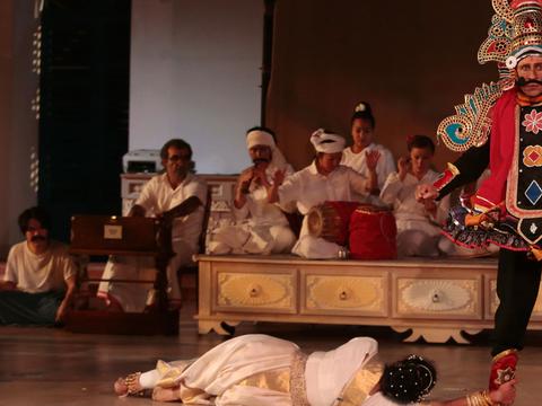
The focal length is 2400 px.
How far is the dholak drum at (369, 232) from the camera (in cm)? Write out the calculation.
Edge pixels: (372, 204), (372, 260)
Actual span ~ 30.9 cm
Span in the image = 260 - 204 = 56 px
Depth = focal length * actual span / span in the image = 2400 * 30.9 / 56 = 1324.3 cm
